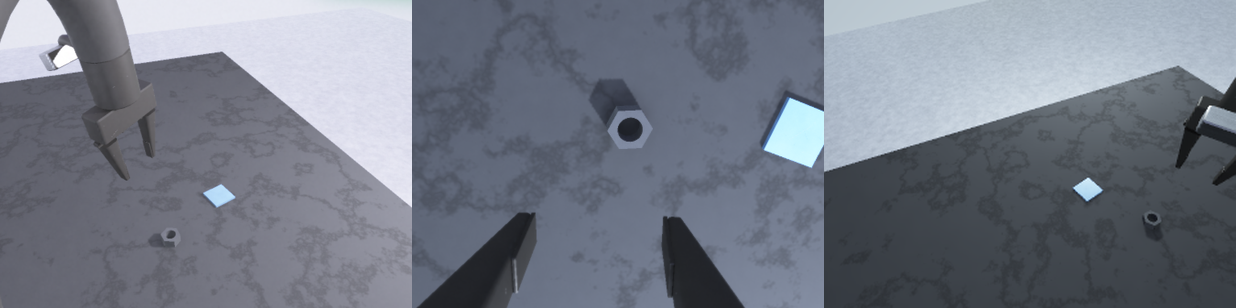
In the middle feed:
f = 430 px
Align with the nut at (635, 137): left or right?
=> Right.
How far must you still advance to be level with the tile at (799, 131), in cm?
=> 21.2 cm.
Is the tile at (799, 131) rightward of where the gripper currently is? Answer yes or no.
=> Yes.
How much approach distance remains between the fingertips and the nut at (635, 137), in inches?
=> 7.4 in.
